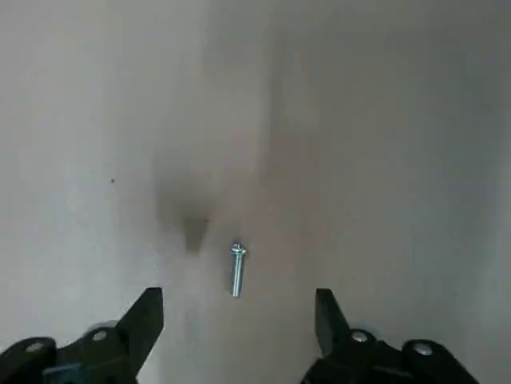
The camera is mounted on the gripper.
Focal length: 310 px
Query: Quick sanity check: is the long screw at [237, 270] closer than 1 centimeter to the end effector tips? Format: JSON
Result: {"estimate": false}
